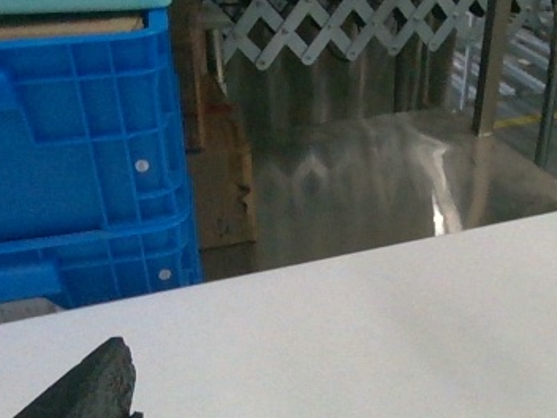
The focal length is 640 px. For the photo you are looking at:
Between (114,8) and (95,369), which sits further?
(114,8)

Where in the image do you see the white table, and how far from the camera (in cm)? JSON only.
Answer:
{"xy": [426, 347], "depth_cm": 47.4}

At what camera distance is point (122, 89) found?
48.9cm

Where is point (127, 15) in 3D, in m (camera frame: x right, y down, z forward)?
(-0.122, -0.159, 0.541)

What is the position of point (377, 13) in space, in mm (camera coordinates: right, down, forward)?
(220, -432, 1405)

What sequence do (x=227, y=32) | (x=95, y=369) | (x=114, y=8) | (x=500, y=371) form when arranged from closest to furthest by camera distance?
1. (x=95, y=369)
2. (x=500, y=371)
3. (x=114, y=8)
4. (x=227, y=32)

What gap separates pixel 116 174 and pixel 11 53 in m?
0.115

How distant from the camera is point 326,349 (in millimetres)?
480

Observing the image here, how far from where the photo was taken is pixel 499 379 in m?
0.439

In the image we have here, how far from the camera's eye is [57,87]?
480 mm

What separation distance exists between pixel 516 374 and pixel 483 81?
39.02 inches

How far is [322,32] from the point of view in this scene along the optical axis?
54.51 inches

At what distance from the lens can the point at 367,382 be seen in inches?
17.75

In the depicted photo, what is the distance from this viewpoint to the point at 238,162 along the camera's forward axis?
0.970 metres

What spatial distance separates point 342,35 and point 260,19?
18.3 cm

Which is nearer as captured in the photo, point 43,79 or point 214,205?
point 43,79

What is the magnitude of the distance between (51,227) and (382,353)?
0.283 meters

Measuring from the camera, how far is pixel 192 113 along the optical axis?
2.971 feet
